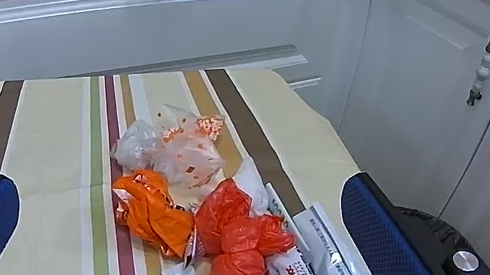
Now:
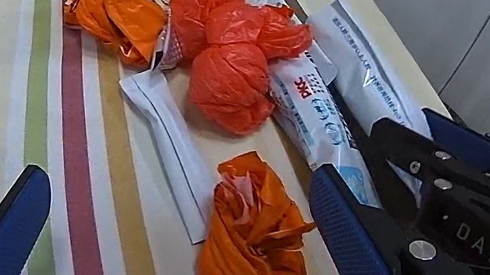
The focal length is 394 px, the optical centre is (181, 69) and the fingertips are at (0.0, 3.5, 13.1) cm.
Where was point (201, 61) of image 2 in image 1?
[218, 263]
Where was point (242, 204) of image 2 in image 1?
out of view
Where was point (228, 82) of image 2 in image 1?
out of view
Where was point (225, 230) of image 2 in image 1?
out of view
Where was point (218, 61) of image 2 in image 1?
[229, 266]
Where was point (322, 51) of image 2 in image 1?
[305, 243]
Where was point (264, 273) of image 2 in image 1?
out of view
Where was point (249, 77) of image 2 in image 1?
out of view
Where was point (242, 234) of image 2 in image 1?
out of view
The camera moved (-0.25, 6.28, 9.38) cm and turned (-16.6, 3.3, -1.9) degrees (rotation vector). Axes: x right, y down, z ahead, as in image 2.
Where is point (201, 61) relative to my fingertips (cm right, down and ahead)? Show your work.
Same point in image 1: (218, 263)
Lens distortion: too large to triangulate
Estimated depth ~ 18.2 cm
Right of the camera = (x - centre x) * depth / focal length = (201 - 181) * 18.2 / 394 = 0.9 cm
Down from the camera = (y - centre y) * depth / focal length = (61 - 69) * 18.2 / 394 = -0.4 cm
From the fingertips = (right, down, depth) - fingertips = (0.9, -0.4, 18.2) - (0.0, 3.5, 13.1) = (0.9, -3.9, 5.1) cm
Would closing now pinch that exact spot? no
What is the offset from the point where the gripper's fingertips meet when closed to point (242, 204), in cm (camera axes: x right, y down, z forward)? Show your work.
Same point in image 1: out of view, so can't triangulate
Estimated depth ~ 13.3 cm
Right of the camera ~ 2.1 cm
Down from the camera ~ 4.8 cm
From the fingertips = (right, down, depth) - fingertips = (2.1, 4.8, 13.3) - (0.0, 3.5, 13.1) = (2.1, 1.3, 0.2) cm
Would closing now pinch that exact spot? maybe
